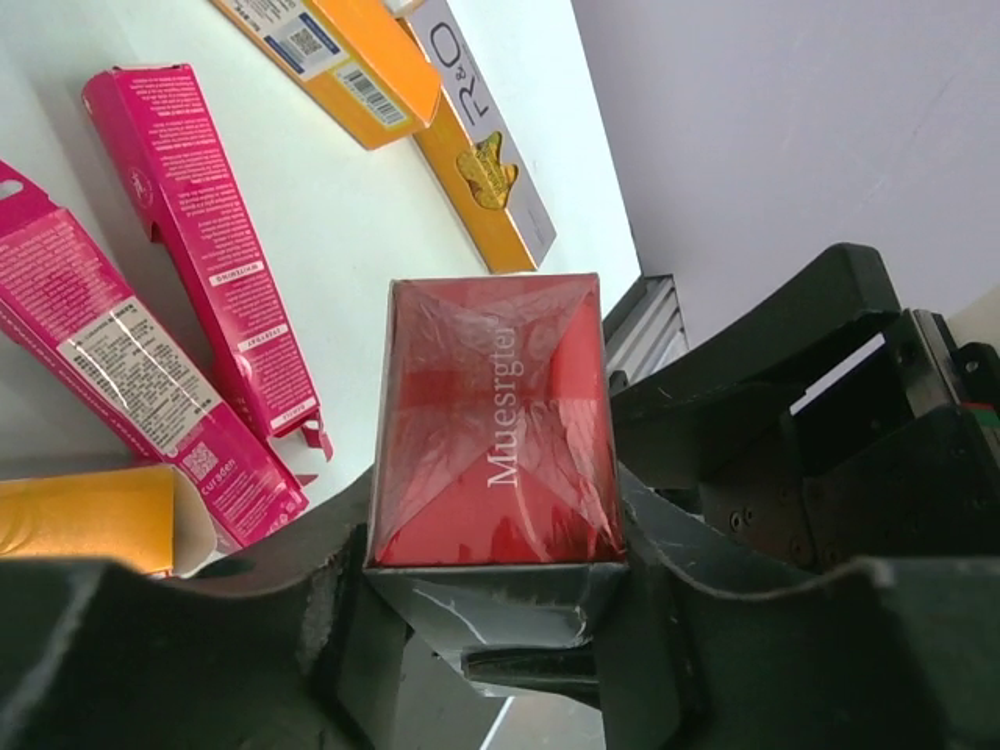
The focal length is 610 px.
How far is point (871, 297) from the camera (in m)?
0.135
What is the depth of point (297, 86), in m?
0.334
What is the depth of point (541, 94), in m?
0.550
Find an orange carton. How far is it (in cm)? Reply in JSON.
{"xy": [346, 50], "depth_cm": 30.9}
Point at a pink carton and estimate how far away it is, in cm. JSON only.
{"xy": [71, 308], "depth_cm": 21.6}
